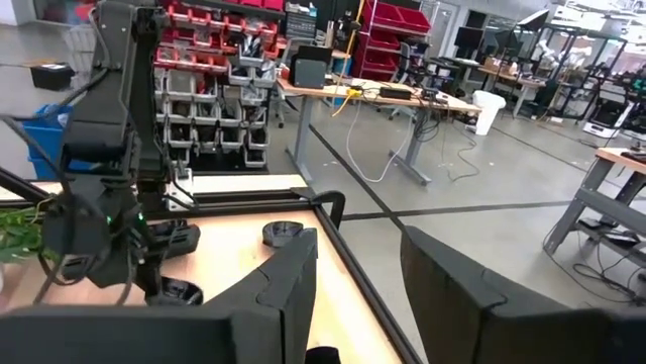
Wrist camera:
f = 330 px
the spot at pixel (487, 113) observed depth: 4.61 m
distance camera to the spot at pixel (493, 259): 2.22 m
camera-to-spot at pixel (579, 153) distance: 4.80 m
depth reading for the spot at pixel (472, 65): 5.02 m
